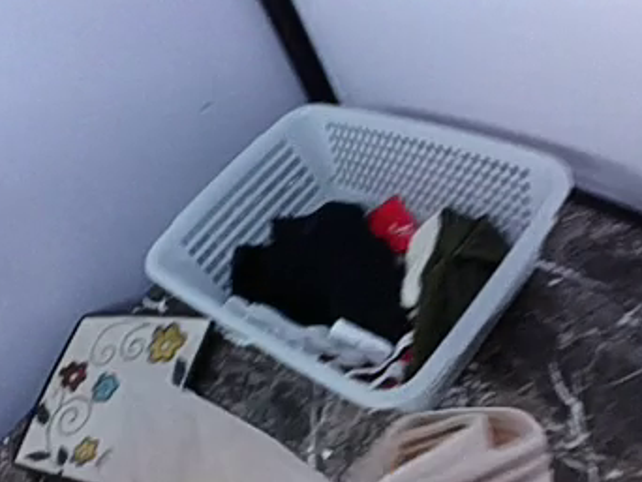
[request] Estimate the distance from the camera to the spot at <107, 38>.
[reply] 69.3 centimetres
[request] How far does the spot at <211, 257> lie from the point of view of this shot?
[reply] 67.5 centimetres
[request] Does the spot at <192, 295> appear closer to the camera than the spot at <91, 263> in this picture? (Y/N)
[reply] Y
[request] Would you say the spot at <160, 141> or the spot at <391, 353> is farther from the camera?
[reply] the spot at <160, 141>
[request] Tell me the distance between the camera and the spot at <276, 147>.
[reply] 70.5 centimetres
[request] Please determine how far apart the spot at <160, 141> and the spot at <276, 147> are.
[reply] 17.2 centimetres
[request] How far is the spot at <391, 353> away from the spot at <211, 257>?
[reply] 24.6 centimetres
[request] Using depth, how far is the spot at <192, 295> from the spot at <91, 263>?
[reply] 26.3 centimetres
